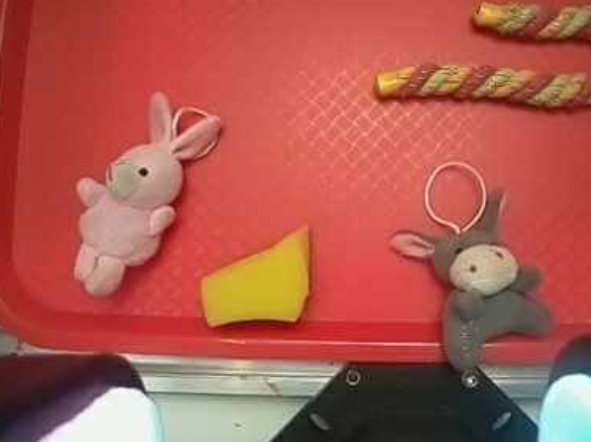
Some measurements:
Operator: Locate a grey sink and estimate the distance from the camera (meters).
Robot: I don't see any grey sink in this image.
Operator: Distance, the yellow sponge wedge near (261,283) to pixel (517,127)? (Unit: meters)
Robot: around 0.162 metres
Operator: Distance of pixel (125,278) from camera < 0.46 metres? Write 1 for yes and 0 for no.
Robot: 1
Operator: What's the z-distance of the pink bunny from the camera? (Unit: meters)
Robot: around 0.268 metres
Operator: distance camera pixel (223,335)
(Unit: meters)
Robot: around 0.274 metres
